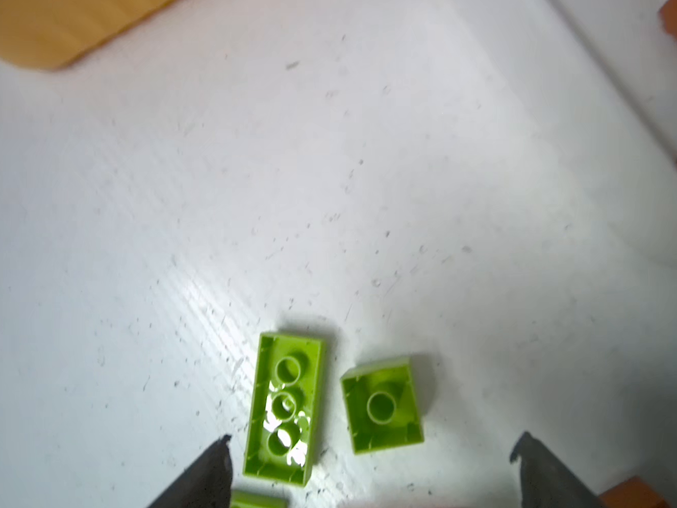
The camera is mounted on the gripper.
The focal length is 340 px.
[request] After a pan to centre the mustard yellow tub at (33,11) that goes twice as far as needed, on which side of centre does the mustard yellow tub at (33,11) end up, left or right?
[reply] right
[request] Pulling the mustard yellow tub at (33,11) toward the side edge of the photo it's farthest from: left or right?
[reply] right
